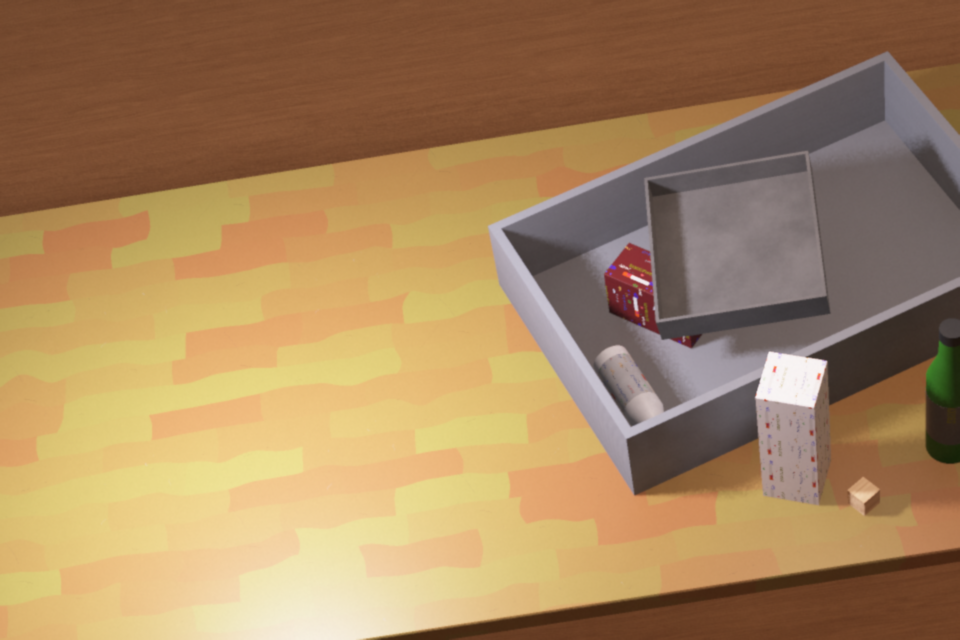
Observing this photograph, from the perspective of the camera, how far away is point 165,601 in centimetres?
318.6

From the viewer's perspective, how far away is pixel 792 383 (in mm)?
3021

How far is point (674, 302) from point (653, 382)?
110 mm

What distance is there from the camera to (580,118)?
4693 mm

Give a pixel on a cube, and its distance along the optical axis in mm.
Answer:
[863, 496], 3116 mm

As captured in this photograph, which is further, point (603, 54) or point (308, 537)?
point (603, 54)

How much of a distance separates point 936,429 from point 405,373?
0.70 m

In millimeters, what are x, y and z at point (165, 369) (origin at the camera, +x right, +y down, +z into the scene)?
(-421, 66, 3423)

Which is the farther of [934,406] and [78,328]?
[78,328]

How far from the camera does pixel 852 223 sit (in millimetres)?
3425

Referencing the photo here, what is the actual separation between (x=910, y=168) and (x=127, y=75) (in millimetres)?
1939

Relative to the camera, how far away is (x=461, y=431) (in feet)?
10.80

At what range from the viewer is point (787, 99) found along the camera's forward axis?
11.229 feet

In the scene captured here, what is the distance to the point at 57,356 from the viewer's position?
3.46 m

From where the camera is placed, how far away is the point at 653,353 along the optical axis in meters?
3.33

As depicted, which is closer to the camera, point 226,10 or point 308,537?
point 308,537

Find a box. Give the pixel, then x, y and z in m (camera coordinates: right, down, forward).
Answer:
(794,428), at (0.373, 0.129, 3.040)

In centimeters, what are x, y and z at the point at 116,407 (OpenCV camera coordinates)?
(-48.2, 11.6, 339.3)

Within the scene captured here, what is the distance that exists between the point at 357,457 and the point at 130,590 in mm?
334
